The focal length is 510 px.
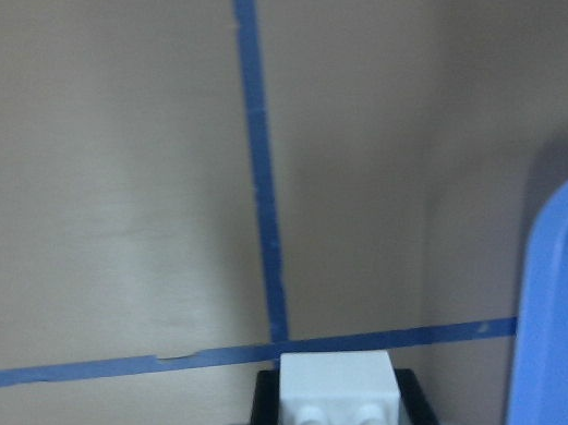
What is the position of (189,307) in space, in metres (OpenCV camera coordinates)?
(-0.047, 0.048, 0.253)

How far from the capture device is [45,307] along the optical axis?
255 mm

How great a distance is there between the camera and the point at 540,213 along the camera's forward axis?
231mm

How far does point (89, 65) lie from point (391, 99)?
134mm

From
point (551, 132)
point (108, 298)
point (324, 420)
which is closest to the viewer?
point (324, 420)

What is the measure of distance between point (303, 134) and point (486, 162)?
84 millimetres

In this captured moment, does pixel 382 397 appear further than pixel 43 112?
No

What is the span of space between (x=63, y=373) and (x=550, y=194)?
25.6cm

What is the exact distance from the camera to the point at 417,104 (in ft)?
0.73

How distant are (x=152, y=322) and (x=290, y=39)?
151mm

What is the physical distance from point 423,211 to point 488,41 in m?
0.08

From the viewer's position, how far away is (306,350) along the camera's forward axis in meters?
0.26

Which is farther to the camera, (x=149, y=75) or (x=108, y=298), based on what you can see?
(x=108, y=298)

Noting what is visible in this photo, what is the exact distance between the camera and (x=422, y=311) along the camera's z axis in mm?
248

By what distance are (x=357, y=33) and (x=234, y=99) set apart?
0.198 ft

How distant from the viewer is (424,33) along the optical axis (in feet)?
0.71

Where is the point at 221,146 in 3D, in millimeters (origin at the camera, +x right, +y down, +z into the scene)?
(-28, -30, 232)

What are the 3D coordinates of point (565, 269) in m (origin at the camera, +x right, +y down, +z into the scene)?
(0.136, 0.028, 0.241)

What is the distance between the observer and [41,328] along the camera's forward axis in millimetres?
257

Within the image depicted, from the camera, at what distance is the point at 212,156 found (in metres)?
0.23

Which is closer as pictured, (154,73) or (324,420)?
(324,420)

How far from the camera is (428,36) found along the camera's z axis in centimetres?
21.7

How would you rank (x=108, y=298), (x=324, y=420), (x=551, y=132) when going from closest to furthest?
1. (x=324, y=420)
2. (x=551, y=132)
3. (x=108, y=298)
